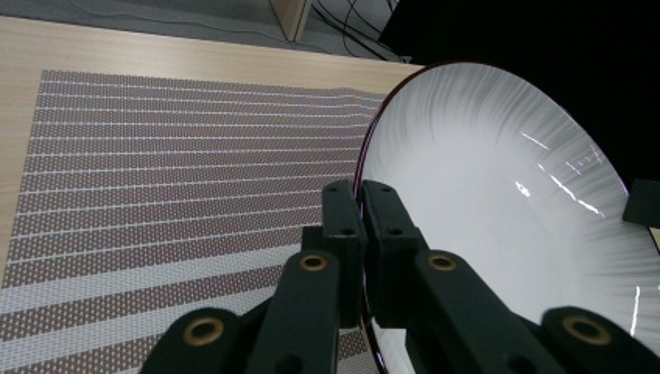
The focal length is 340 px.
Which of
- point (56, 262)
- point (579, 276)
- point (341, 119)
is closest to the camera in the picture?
point (56, 262)

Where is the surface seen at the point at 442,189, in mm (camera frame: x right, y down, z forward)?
(60, 1, 179)

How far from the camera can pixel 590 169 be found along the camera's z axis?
19.4 cm

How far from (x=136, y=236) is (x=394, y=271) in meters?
0.156

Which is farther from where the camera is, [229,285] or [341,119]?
[341,119]

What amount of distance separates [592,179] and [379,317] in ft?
0.603

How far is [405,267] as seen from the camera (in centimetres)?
7.7

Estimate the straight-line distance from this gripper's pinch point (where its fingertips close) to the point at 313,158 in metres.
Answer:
0.151

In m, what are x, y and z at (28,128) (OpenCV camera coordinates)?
(-0.175, -0.034, 0.194)

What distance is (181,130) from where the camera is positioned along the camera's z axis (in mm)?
232

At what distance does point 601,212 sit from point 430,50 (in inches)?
54.99

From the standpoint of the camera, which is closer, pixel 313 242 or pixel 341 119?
pixel 313 242

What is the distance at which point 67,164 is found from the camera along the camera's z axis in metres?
0.189

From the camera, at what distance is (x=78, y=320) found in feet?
0.484

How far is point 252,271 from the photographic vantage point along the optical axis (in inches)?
7.41

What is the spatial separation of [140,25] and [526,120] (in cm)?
149.0

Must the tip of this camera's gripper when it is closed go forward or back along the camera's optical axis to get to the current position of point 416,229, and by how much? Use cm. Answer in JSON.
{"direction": "back", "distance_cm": 3.3}

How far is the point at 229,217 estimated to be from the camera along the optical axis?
0.670 ft

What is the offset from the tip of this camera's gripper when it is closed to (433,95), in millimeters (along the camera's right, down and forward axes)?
(44, -55, 61)

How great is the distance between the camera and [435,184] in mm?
177

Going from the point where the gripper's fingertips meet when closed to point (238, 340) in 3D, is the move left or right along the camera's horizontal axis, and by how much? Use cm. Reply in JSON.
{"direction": "left", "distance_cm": 2.5}

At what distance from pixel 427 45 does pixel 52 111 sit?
1.473 meters

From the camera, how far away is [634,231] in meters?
0.182

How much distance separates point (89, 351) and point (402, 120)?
0.174m

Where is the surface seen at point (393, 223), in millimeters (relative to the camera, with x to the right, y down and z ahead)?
(15, 9, 83)

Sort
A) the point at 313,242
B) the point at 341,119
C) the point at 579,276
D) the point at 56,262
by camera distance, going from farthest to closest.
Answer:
1. the point at 341,119
2. the point at 579,276
3. the point at 56,262
4. the point at 313,242
